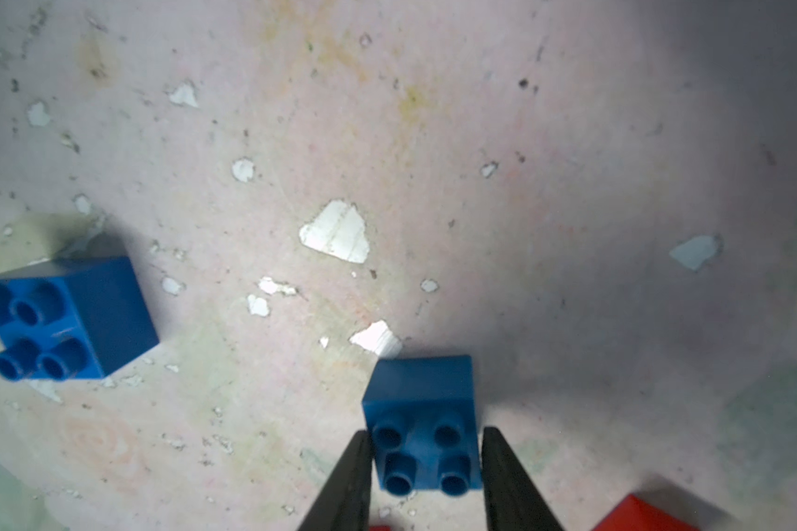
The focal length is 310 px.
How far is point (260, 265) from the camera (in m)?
0.104
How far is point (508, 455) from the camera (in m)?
0.079
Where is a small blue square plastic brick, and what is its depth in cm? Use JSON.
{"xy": [420, 392], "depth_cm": 8.8}
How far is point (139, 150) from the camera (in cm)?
9.7
